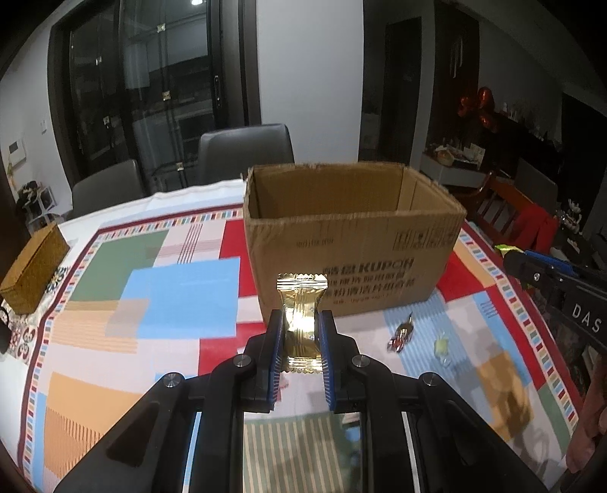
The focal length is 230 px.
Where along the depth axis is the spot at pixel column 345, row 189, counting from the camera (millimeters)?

326 mm, roughly.

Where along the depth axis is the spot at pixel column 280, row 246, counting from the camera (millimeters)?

199 mm, roughly.

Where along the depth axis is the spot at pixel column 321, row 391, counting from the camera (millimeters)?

221 mm, roughly.

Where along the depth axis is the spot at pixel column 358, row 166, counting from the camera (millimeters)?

306 mm, roughly.

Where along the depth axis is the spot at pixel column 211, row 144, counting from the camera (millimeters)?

797 mm, roughly.

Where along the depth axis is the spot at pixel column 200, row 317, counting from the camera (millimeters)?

292 mm, roughly.

